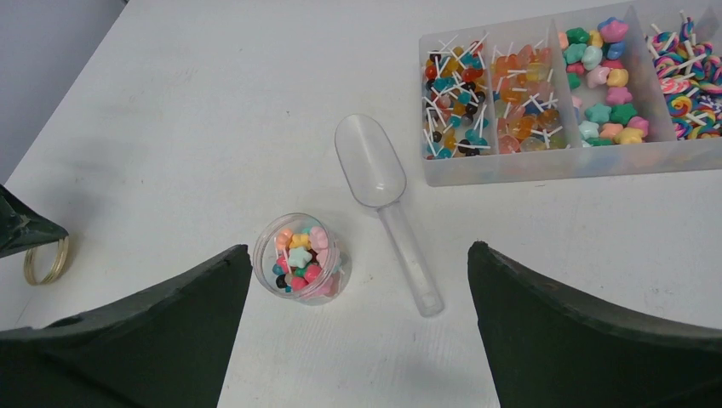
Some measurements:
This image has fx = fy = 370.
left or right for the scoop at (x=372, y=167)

right

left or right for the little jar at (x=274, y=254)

left

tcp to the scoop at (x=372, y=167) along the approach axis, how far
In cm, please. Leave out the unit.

23.2

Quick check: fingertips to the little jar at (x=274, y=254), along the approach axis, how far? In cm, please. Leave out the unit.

12.6

